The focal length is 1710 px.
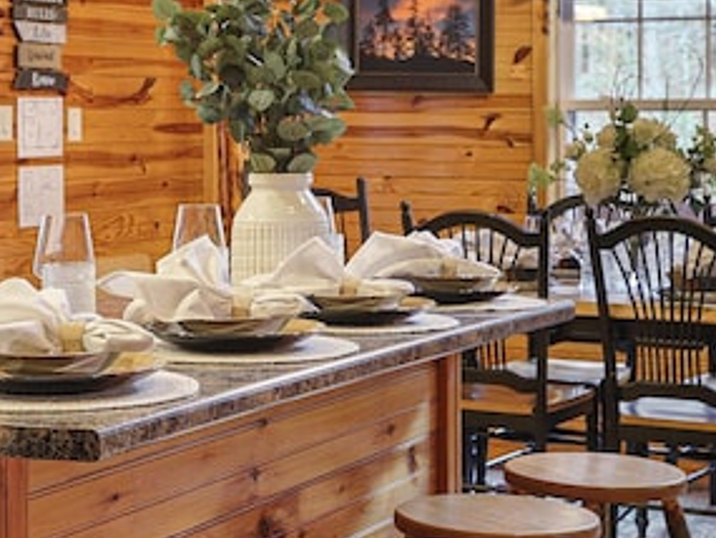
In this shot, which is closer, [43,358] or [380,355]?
[43,358]

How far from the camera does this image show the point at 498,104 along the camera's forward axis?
688cm

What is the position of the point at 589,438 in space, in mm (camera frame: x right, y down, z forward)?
(687, 504, 5214)

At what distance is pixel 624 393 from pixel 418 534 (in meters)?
2.32

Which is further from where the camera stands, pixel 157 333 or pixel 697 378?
pixel 697 378

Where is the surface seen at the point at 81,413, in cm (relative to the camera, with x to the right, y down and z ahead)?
(-31, 16, 191)

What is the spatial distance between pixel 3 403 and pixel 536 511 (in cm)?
110

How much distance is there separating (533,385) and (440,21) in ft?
7.77

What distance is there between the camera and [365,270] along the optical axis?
121 inches

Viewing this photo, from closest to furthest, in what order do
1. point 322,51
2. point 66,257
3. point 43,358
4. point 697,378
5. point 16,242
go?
1. point 43,358
2. point 66,257
3. point 322,51
4. point 697,378
5. point 16,242

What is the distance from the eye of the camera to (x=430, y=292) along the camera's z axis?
10.3 ft

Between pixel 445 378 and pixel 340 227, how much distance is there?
364 centimetres

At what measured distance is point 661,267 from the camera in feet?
16.7

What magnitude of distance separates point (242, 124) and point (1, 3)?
3.24m

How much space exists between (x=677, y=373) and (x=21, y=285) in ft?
10.4

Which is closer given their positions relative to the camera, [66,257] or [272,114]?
[66,257]

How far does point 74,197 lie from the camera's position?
6.44 m

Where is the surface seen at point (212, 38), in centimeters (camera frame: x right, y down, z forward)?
(-25, -39, 291)

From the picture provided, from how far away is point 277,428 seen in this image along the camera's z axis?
280 centimetres

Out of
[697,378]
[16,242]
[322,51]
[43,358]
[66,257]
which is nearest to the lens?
[43,358]

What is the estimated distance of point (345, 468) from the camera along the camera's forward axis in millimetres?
3054

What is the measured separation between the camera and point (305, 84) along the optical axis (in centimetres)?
294

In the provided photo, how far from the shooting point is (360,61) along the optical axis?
7.07 meters
